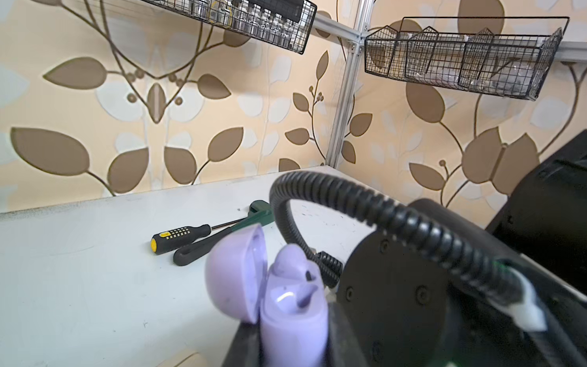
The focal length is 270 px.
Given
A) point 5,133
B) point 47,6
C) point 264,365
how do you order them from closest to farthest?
point 264,365
point 47,6
point 5,133

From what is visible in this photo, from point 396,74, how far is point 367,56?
0.136 meters

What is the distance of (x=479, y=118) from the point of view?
64.9 cm

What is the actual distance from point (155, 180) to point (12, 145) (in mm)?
231

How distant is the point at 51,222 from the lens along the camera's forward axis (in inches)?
16.82

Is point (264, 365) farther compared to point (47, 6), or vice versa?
point (47, 6)

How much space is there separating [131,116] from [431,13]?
2.545 ft

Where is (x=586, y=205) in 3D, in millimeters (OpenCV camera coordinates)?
(134, 9, 120)

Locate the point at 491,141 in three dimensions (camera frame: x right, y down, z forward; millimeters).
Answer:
(483, -98, 638)

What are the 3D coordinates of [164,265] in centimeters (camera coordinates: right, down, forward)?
(-18.5, 10.9, 38.7)

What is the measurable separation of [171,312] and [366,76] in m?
0.814

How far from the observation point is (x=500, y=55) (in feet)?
1.804

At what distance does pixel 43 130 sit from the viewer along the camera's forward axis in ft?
1.459

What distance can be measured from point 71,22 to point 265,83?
15.64 inches

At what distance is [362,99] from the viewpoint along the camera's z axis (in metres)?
0.884

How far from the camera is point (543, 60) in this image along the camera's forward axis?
51.0 centimetres

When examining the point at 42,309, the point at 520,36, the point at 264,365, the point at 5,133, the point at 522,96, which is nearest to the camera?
the point at 264,365

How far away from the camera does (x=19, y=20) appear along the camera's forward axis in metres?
0.380

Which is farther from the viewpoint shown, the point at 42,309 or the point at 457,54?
the point at 457,54

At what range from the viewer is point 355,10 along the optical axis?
0.807 meters

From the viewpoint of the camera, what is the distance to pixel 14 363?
252 millimetres

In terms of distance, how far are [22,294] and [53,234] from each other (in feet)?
0.392
